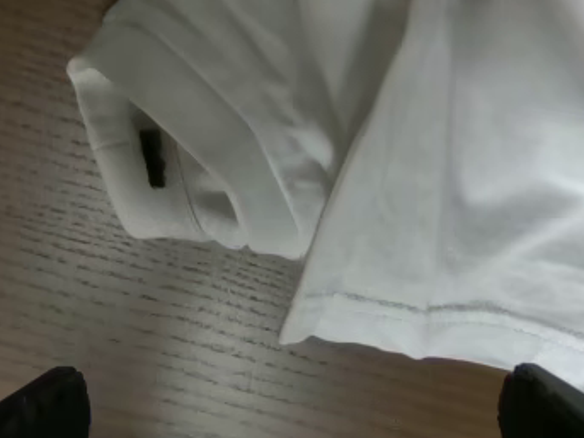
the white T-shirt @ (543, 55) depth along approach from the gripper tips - 9.0 cm.
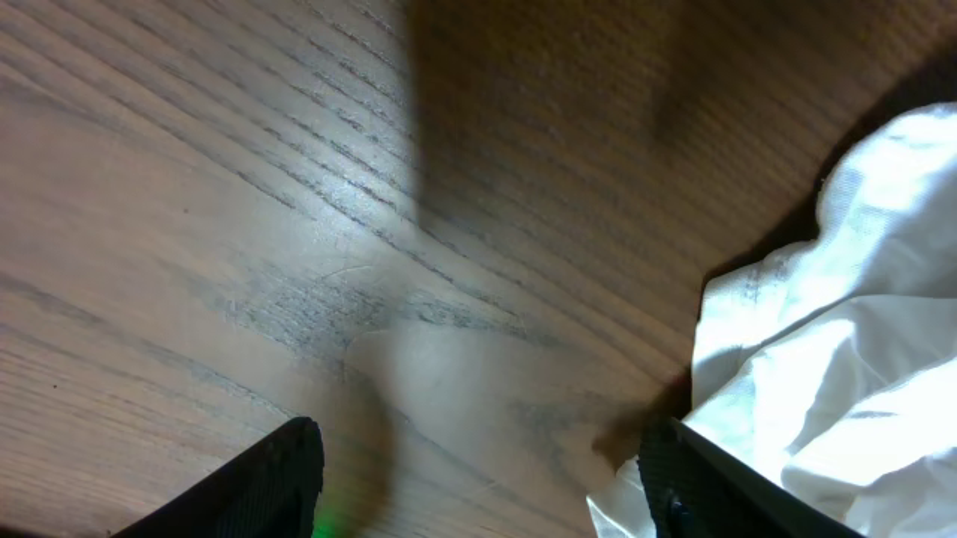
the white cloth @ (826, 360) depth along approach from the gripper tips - 4.8 cm.
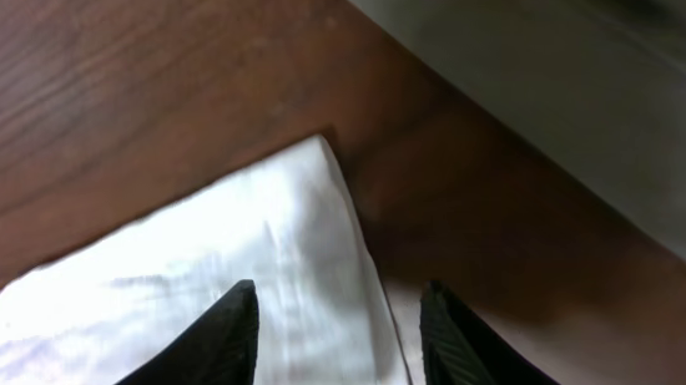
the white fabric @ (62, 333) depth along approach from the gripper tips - 4.7 cm.
